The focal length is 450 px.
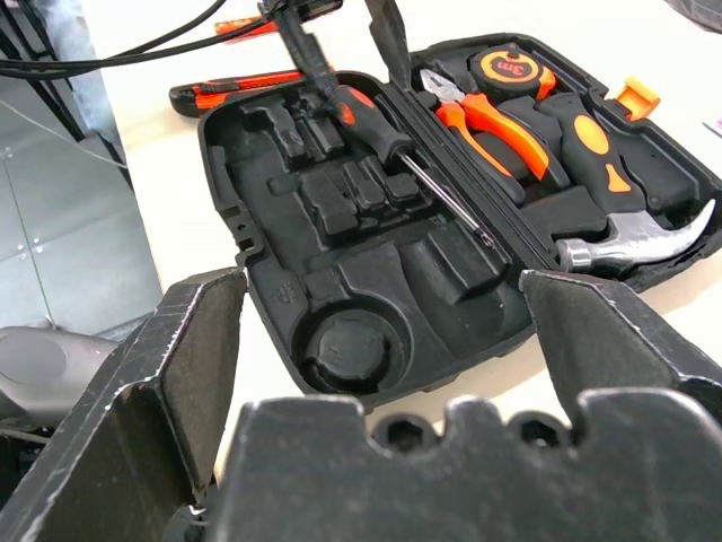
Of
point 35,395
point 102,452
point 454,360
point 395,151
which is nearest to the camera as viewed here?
point 102,452

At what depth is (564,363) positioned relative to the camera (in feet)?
0.280

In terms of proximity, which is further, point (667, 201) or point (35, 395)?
point (35, 395)

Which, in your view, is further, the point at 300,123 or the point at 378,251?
the point at 300,123

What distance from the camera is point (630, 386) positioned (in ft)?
0.211

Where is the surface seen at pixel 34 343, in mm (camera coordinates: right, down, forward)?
(-275, 63, 379)

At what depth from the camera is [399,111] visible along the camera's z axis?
1.035 ft

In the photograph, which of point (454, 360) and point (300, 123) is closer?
point (454, 360)

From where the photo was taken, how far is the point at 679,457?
0.146ft

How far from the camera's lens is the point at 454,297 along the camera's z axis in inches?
9.82

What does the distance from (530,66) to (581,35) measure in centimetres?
13.3

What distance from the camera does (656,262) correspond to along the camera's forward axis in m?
0.250

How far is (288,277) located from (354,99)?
0.150 meters

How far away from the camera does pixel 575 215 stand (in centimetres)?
26.8

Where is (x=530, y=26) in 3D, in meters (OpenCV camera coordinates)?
(0.172, -0.241, 0.443)

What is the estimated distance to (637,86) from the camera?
0.316 m

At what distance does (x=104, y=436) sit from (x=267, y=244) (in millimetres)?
205

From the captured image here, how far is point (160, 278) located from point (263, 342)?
80 millimetres

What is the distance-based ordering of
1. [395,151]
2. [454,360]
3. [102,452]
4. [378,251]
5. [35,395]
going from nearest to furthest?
[102,452]
[454,360]
[378,251]
[395,151]
[35,395]

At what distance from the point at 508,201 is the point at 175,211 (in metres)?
0.213

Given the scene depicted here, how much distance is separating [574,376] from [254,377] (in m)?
0.182

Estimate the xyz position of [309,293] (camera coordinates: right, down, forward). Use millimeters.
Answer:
(-25, 12, 242)

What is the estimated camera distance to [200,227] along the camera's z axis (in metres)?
0.290
